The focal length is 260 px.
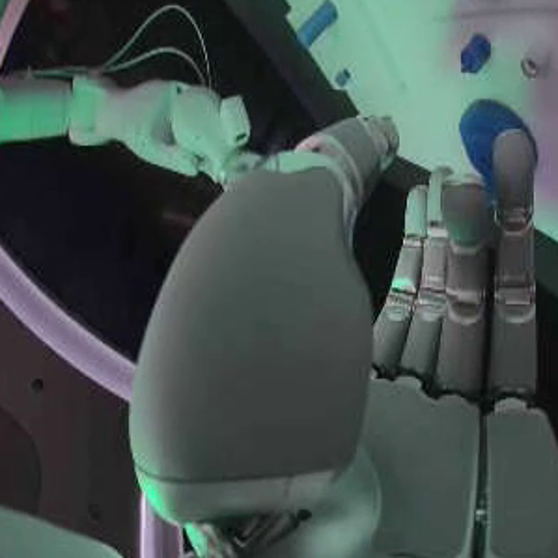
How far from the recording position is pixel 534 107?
3.01 inches

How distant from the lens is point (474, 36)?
0.080m

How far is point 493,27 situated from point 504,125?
5.1cm

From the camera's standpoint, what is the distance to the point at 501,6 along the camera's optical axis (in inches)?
2.09

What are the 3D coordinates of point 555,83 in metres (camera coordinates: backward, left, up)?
(-0.055, -0.128, 0.073)

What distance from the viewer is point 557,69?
0.050 m

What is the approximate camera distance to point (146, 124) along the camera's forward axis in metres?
0.374

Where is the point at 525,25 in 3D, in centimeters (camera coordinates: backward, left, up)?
(-5.1, -10.5, 8.9)

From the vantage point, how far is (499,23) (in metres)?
0.063

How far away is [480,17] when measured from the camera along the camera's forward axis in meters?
0.070

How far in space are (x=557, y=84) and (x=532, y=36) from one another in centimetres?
2.5

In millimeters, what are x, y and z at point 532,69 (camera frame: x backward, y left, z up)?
(-56, -108, 72)

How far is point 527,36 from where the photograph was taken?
5.3 cm

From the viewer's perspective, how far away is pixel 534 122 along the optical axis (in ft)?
0.271

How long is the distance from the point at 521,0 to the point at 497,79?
0.056 m
